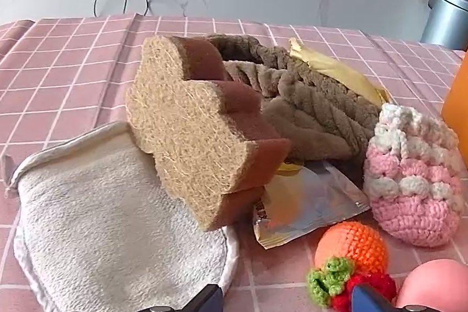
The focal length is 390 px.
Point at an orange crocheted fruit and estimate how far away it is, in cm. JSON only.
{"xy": [353, 241], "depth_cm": 20.7}
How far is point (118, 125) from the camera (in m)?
0.242
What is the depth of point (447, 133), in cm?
27.7
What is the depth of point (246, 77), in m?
0.294
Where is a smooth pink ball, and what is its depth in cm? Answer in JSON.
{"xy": [446, 285], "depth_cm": 18.9}
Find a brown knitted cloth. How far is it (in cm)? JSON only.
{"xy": [330, 122], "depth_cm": 27.2}
